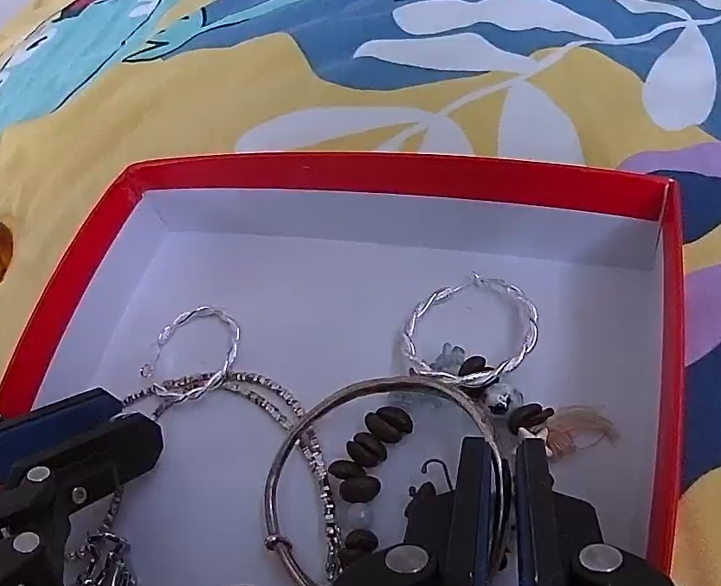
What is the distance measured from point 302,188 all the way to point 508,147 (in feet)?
0.260

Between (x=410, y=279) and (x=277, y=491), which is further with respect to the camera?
(x=410, y=279)

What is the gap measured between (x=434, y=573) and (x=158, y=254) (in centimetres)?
18.6

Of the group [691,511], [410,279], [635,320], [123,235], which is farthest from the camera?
[123,235]

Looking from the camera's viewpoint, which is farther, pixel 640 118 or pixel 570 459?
pixel 640 118

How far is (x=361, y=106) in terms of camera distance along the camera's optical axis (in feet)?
0.766

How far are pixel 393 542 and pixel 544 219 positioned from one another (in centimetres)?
10.1

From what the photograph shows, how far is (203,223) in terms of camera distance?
0.212 metres

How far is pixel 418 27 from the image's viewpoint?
267 mm

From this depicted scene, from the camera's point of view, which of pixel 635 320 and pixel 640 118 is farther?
pixel 640 118

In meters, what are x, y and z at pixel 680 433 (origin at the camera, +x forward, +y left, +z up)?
(0.093, -0.065, -0.029)

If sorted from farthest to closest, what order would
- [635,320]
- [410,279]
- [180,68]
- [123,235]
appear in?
[180,68] > [123,235] > [410,279] > [635,320]

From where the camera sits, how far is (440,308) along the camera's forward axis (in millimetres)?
163

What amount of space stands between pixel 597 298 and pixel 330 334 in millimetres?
83

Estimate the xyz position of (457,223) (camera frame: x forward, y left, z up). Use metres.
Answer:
(0.165, -0.030, 0.022)

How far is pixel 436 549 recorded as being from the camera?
0.268ft

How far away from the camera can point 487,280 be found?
0.533 feet

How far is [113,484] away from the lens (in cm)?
13.5

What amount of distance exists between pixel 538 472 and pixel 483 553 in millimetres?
25

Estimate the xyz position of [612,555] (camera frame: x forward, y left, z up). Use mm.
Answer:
(69, -37, -41)

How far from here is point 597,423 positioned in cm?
12.5

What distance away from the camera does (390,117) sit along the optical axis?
0.733ft

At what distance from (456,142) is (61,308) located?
167 mm
